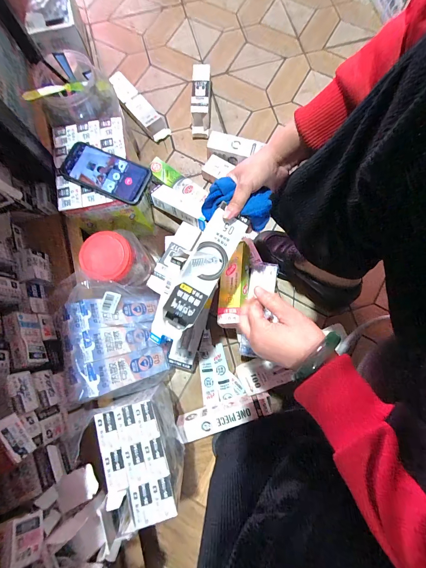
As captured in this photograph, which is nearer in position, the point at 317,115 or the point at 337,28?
the point at 317,115

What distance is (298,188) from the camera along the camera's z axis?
1.301ft

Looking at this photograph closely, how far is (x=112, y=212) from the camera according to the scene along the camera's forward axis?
51.4 cm

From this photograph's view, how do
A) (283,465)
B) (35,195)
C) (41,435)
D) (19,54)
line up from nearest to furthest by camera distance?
(41,435) → (283,465) → (35,195) → (19,54)

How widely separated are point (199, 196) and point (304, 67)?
505 millimetres

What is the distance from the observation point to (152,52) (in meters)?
0.763

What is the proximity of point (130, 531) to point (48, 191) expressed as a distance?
1.879ft

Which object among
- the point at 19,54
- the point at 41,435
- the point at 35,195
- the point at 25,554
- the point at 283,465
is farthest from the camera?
the point at 19,54

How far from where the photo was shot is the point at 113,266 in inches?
18.36

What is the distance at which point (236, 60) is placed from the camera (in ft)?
2.421

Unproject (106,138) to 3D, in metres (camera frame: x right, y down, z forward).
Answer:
(-0.206, -0.282, 0.501)

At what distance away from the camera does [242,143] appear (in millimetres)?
635

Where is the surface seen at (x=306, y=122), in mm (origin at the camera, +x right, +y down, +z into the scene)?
(123, -212, 339)

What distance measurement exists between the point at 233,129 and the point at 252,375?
0.653 meters

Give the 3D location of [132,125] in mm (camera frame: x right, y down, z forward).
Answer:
(-221, -438, 713)

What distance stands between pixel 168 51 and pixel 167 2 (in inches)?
7.32

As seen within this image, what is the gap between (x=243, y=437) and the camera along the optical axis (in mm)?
491

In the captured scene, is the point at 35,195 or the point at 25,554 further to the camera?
the point at 35,195

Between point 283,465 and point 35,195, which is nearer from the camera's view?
point 283,465

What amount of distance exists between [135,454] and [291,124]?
518 mm

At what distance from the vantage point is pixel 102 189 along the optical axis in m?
0.475

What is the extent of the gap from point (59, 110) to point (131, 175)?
0.212m

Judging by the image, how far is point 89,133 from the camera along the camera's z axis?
507 mm
